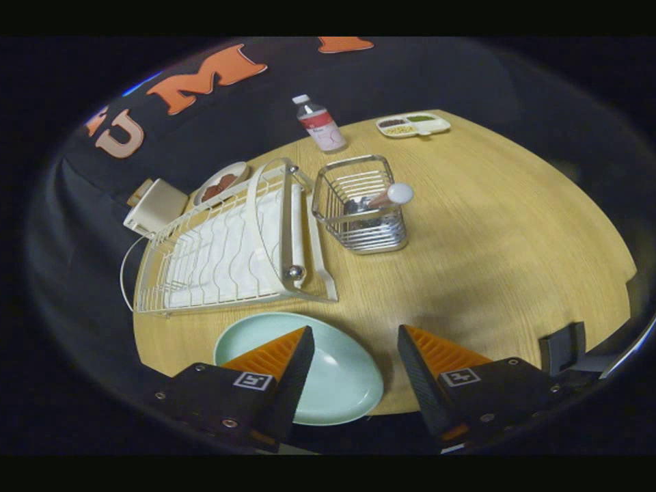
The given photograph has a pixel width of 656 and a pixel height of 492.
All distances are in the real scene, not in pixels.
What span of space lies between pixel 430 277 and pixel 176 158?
0.85m

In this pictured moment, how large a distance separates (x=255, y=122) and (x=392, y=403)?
769 mm

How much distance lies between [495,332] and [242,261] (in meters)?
0.35

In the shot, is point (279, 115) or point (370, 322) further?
point (279, 115)

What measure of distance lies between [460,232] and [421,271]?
0.07 meters

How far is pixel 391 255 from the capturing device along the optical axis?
0.24 m

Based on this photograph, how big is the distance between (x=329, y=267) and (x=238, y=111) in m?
0.60

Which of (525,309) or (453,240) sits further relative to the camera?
(453,240)

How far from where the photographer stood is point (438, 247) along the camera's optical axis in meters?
0.22

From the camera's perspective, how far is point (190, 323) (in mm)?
331

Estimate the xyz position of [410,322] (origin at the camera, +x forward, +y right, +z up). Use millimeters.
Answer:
(197, 80, -86)

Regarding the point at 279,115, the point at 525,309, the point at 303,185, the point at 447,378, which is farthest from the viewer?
the point at 279,115

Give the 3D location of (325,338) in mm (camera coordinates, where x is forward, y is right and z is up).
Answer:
(208, -4, -107)

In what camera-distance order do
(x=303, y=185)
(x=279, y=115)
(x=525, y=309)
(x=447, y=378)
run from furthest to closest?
1. (x=279, y=115)
2. (x=303, y=185)
3. (x=525, y=309)
4. (x=447, y=378)

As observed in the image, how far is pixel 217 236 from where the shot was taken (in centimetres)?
41.1

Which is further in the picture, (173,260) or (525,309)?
(173,260)

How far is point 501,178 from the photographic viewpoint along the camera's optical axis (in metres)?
0.23

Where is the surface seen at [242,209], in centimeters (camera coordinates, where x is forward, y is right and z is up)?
(41.8, -17.1, 8.4)

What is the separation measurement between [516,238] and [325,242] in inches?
9.42

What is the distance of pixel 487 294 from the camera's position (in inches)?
6.94

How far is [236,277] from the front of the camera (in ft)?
1.08

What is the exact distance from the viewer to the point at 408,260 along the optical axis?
23.1cm

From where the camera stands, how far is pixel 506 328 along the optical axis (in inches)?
5.88
